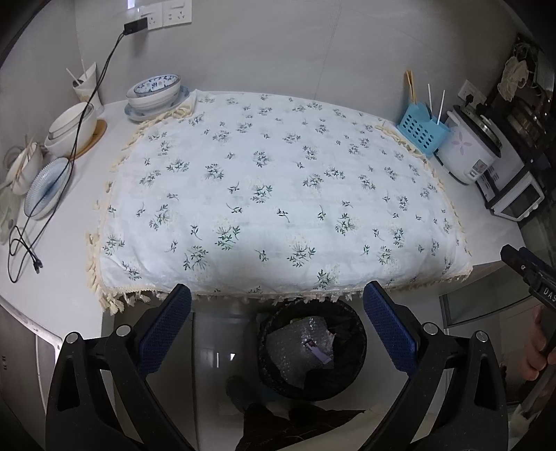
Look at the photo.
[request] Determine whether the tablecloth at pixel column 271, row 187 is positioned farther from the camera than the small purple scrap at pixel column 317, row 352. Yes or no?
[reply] no
